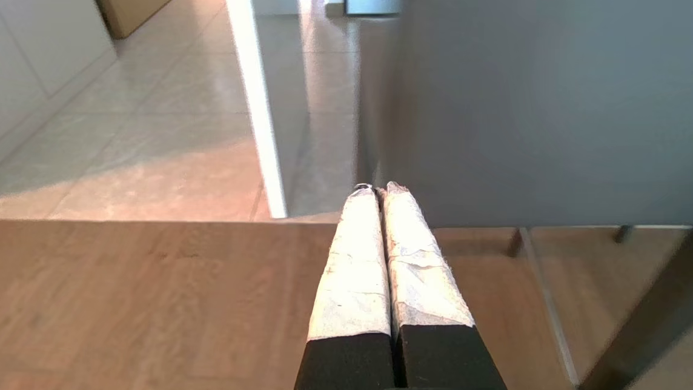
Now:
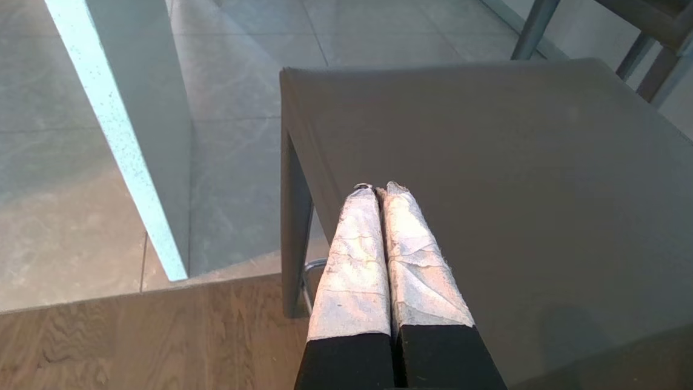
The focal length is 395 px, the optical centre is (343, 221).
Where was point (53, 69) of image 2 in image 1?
[215, 74]
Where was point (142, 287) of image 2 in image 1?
[252, 219]
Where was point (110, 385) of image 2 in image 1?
[220, 277]
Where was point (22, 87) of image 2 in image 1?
[194, 85]
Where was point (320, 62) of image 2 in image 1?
hidden
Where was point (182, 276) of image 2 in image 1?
[282, 216]
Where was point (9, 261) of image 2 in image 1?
[170, 192]
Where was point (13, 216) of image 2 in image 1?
[176, 165]
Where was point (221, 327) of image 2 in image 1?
[304, 254]
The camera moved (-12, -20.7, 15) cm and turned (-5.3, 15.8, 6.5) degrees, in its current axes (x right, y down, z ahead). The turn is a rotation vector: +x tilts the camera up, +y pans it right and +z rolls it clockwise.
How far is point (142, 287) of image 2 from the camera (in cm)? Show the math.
In image 1: (252, 219)
Lens distortion: small
With the camera's turn undone = (252, 219) rotated by (5.3, -15.8, -6.5) degrees = (124, 198)
Parallax in y = 198 − 287 = -89 px
Pixels from centre = 198 − 221 = -23 px
Depth = (focal length × move down − pixels from centre × move ahead) / parallax = (395 × (-20.7) − (-23) × 15) / (-89) = (-8176.5 − (-345)) / (-89) = -7831.5 / (-89) = 88.0 cm
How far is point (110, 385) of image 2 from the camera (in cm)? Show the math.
In image 1: (220, 277)
Lens distortion: small
With the camera's turn undone = (220, 277) rotated by (5.3, -15.8, -6.5) degrees = (94, 267)
Parallax in y = 267 − 385 = -118 px
Pixels from centre = 267 − 221 = 46 px
Depth = (focal length × move down − pixels from centre × move ahead) / parallax = (395 × (-20.7) − 46 × 15) / (-118) = (-8176.5 − 690) / (-118) = -8866.5 / (-118) = 75.1 cm
